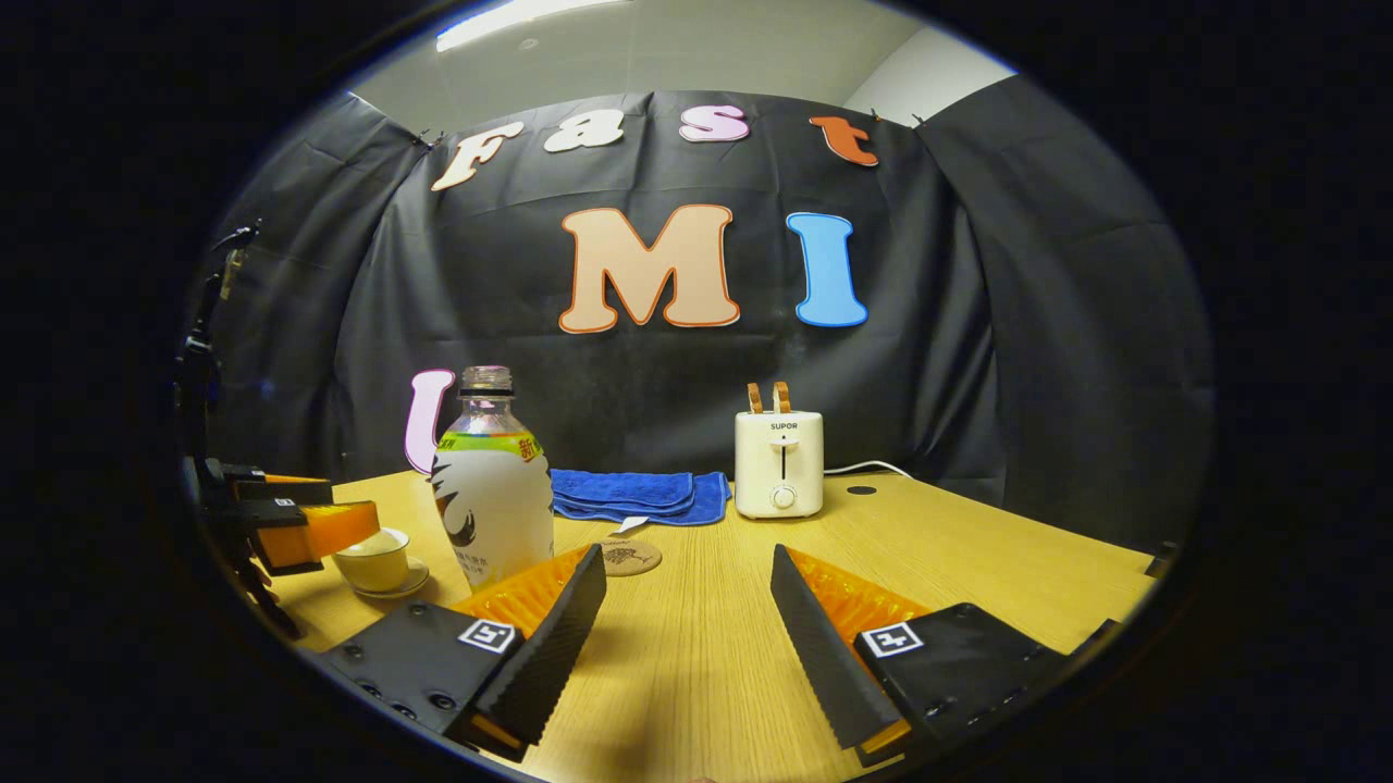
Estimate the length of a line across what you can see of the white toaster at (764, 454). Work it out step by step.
True size ≈ 13.4 cm
Edge pixels: (734, 454), (822, 455)
Size in pixels = sqrt((822 - 734)^2 + (455 - 454)^2) = 88 px
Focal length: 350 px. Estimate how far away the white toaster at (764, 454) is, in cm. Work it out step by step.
Depth = focal length * true size / size in pixels = 350 * 13.4 / 88 = 53.3 cm
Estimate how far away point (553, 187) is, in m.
0.723
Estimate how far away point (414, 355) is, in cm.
64.0
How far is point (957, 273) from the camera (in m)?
0.667
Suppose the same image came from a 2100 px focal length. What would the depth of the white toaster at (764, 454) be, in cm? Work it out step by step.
Depth = focal length * true size / size in pixels = 2100 * 13.4 / 88 = 319.8 cm
